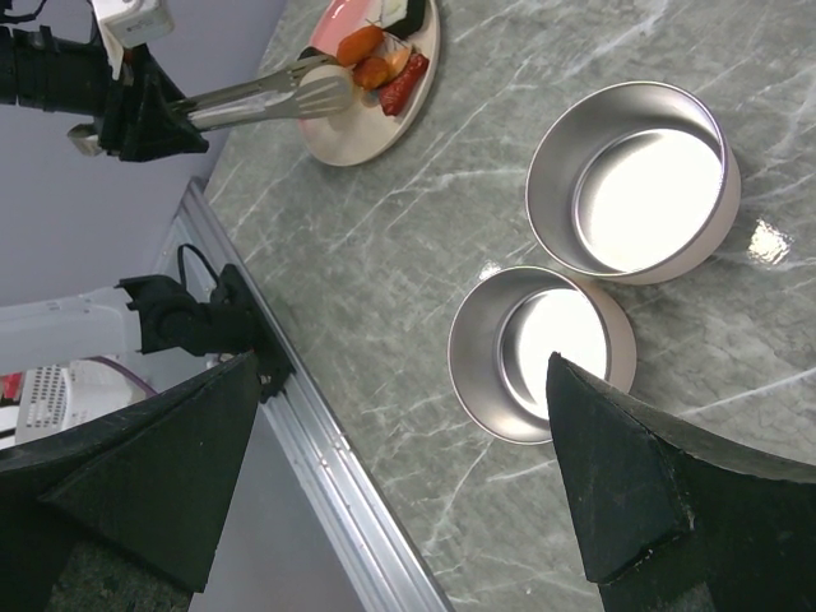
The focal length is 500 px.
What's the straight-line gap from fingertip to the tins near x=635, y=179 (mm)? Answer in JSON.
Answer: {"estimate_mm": 268}
